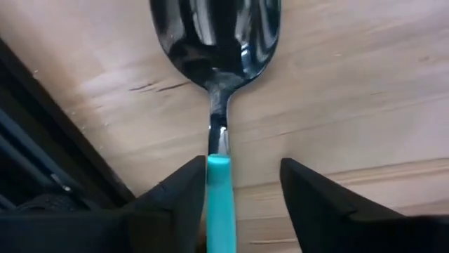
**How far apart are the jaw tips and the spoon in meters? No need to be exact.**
0.06

